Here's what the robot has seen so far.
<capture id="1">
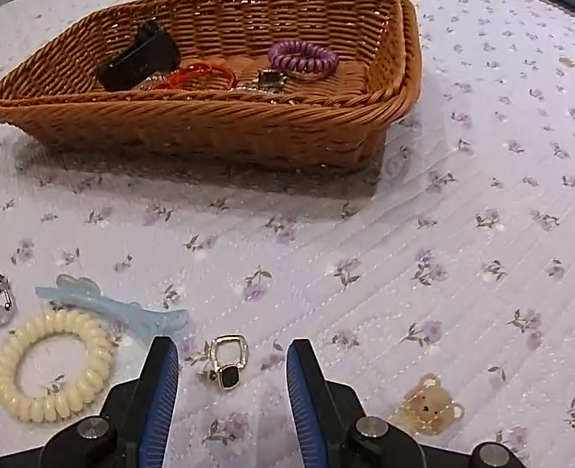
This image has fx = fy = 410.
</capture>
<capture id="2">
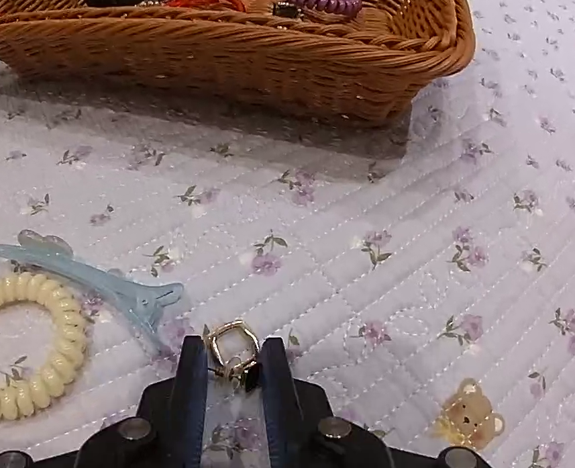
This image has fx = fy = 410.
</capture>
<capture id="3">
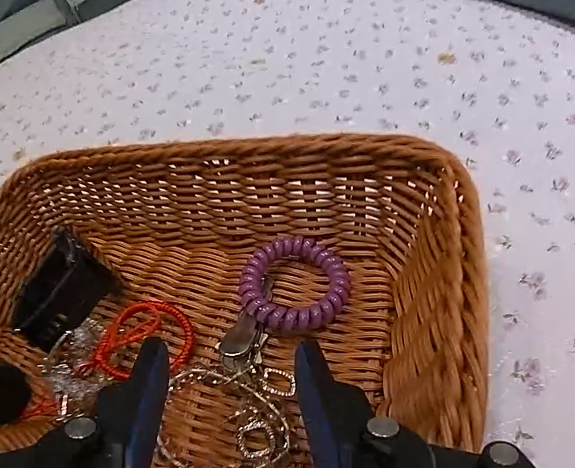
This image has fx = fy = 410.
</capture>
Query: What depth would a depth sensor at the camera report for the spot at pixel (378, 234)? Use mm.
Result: Roughly 202 mm.
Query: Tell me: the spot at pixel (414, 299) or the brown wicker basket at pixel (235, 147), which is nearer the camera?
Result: The spot at pixel (414, 299) is nearer.
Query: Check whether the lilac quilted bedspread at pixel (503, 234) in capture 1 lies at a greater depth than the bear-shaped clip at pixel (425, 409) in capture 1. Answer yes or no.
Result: yes
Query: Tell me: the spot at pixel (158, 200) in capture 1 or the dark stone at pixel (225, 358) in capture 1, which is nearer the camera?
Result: The dark stone at pixel (225, 358) in capture 1.
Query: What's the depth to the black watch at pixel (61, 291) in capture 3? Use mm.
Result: 169 mm, roughly.
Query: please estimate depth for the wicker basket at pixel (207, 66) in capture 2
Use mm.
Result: 165 mm or so.
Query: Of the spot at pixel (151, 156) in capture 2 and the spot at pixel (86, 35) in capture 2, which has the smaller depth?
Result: The spot at pixel (86, 35) in capture 2.
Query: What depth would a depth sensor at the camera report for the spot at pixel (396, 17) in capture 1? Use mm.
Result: The depth is 243 mm.
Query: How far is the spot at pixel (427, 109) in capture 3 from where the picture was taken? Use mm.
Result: Roughly 330 mm from the viewpoint.
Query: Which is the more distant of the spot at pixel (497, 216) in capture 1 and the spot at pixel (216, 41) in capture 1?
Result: My answer is the spot at pixel (216, 41) in capture 1.
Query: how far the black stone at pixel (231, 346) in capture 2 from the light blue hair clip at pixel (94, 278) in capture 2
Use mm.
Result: Looks like 55 mm.
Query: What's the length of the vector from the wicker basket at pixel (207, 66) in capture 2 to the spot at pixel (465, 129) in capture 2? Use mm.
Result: approx 130 mm
